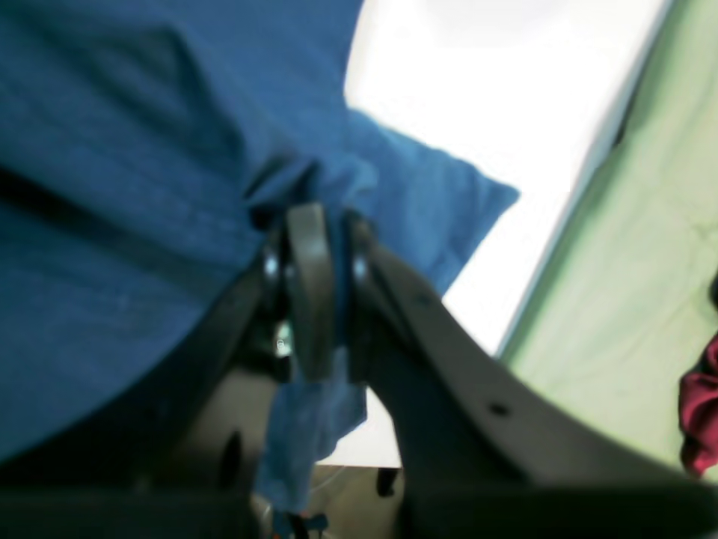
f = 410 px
Between pixel column 559, row 193 and pixel column 671, row 398, the more distant from the lens is pixel column 671, row 398.
Pixel column 559, row 193 and pixel column 421, row 130 sit about 3.9 inches from each other.
As for pixel column 421, row 130 and pixel column 651, row 98, the farther away is pixel column 651, row 98.
Looking through the camera, pixel column 594, row 212 is about 9.4 inches away.
In this photo, of pixel column 434, row 60 and pixel column 662, row 152, the one closer to the camera is pixel column 434, row 60.
From pixel column 651, row 98 to pixel column 594, row 212 it is 2.7 inches.
